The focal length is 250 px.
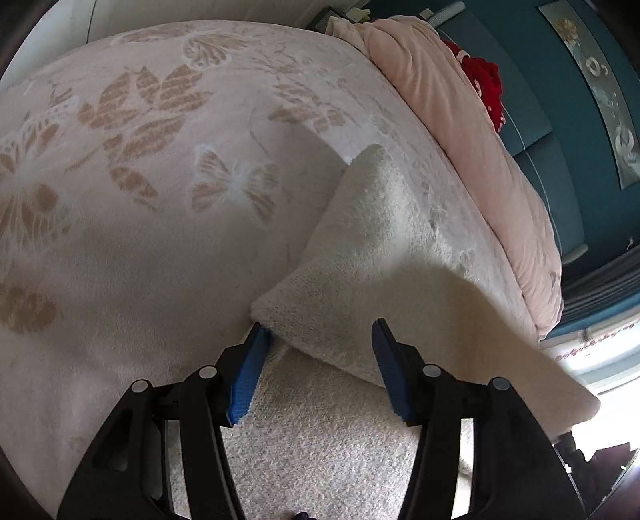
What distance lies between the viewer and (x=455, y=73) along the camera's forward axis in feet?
1.532

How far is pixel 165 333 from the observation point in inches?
3.64

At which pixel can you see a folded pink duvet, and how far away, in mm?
(472, 132), 482 mm

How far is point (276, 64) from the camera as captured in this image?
0.211 metres

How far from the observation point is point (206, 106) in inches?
5.49

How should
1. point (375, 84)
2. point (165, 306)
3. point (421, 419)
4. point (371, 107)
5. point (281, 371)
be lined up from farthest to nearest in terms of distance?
point (375, 84) → point (371, 107) → point (281, 371) → point (165, 306) → point (421, 419)

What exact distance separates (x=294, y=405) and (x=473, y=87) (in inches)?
43.18

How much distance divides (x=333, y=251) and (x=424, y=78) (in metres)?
0.582

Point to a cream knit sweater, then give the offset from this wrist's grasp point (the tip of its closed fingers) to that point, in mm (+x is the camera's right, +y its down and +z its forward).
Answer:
(320,432), offset (1, 69, -7)

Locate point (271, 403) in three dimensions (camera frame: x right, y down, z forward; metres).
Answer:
(-0.025, 0.075, 0.113)

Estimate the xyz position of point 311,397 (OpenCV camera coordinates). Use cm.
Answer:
(-0.5, 7.9, 12.8)

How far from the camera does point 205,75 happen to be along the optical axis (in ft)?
0.476

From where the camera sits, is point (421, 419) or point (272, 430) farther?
point (272, 430)

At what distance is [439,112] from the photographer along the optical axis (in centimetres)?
47.4

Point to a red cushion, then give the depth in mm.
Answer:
[484, 84], 613 mm

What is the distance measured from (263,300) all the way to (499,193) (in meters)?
0.732

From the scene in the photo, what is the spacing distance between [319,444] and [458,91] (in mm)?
744

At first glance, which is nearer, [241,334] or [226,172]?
[241,334]

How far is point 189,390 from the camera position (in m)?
0.064

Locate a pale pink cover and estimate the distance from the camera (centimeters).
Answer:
(132, 192), 9.7 centimeters

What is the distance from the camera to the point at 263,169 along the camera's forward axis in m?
0.157

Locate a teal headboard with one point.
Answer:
(560, 132)
